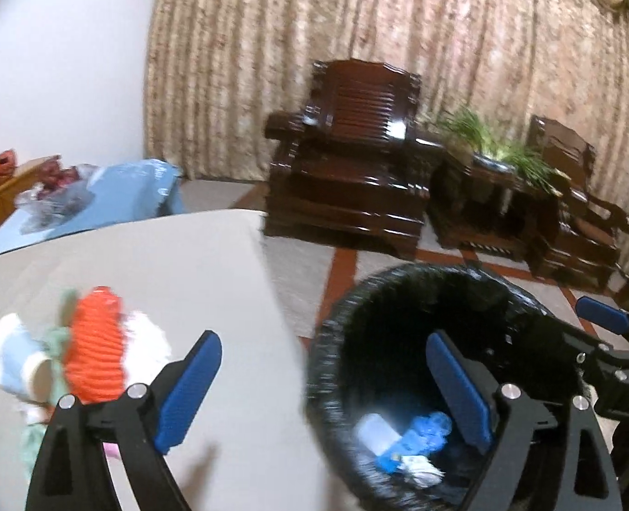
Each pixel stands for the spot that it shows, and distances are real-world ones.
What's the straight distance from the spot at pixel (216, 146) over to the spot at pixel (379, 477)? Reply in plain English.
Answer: Just about 2.35 meters.
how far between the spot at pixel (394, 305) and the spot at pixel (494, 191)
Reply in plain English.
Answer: They're about 1.94 meters apart.
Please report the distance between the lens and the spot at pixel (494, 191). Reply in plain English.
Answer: It's about 1.74 meters away.
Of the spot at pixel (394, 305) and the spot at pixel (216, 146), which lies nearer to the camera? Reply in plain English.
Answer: Pretty sure it's the spot at pixel (394, 305).
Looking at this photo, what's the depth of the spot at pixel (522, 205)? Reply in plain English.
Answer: The spot at pixel (522, 205) sits about 1.46 meters away.
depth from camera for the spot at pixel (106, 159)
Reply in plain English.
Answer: 1.66 meters from the camera.
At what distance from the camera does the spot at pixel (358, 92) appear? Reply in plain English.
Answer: The spot at pixel (358, 92) sits about 1.56 meters away.
